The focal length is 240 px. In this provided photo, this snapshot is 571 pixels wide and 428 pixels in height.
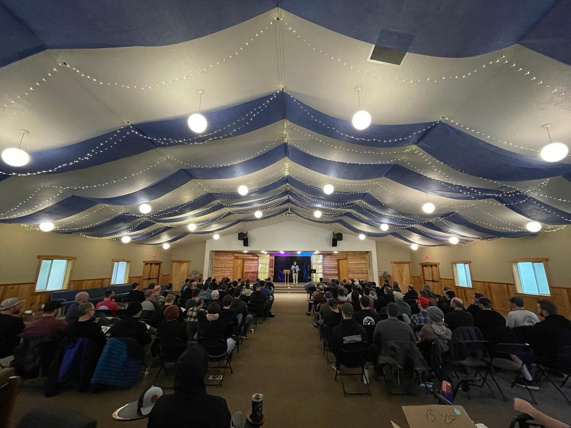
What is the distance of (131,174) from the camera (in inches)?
199

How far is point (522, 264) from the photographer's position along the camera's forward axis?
25.3ft

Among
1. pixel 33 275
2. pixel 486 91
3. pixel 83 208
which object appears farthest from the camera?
pixel 33 275

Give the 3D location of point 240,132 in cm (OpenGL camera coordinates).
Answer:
(-78, 141, -418)

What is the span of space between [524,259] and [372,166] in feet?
20.7

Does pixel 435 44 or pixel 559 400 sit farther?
pixel 559 400

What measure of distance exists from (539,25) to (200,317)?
511cm

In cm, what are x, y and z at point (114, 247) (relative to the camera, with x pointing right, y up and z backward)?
(-751, -145, -1063)

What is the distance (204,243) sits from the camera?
15.0 m

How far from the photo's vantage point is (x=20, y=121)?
3057mm

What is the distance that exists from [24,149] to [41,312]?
2.34 metres

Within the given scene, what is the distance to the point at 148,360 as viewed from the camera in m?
4.36

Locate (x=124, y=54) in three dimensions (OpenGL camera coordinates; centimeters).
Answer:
(-173, 172, -261)

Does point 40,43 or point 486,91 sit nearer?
point 40,43

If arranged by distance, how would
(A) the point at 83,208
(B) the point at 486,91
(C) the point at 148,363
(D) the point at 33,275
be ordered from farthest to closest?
(D) the point at 33,275, (A) the point at 83,208, (C) the point at 148,363, (B) the point at 486,91

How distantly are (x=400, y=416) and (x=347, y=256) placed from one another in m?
13.7

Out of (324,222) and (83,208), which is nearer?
(83,208)

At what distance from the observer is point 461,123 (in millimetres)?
3385

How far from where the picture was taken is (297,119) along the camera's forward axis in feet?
13.5

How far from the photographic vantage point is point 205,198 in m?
7.73

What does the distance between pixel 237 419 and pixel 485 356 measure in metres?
3.88

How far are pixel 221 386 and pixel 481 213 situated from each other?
23.1 feet

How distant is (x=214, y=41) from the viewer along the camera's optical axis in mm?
2670
